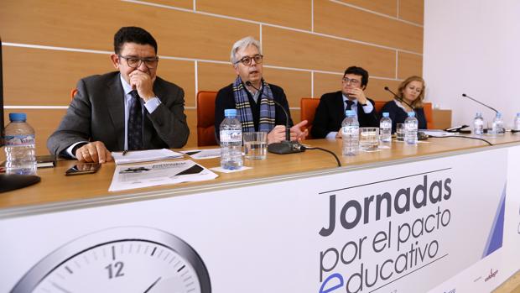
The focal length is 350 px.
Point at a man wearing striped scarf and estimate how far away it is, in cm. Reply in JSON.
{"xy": [254, 99], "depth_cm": 219.3}
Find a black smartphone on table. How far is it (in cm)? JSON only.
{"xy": [83, 169], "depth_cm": 105.8}
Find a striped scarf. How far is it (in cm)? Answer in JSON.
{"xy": [247, 107], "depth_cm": 212.0}
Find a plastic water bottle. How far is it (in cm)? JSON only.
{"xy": [19, 146], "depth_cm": 107.4}
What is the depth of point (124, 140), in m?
1.693
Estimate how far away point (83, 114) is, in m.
1.621
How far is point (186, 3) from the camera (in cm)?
259.9
